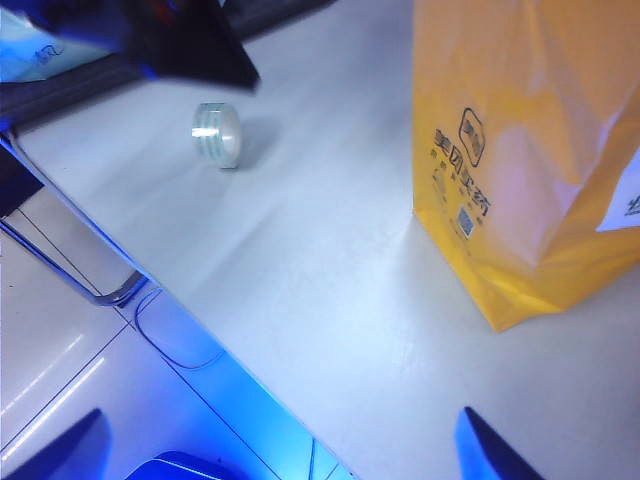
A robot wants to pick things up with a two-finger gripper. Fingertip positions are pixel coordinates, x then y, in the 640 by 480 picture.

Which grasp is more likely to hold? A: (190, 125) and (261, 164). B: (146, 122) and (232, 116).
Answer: A

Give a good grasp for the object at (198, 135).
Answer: [[180, 148], [272, 143]]

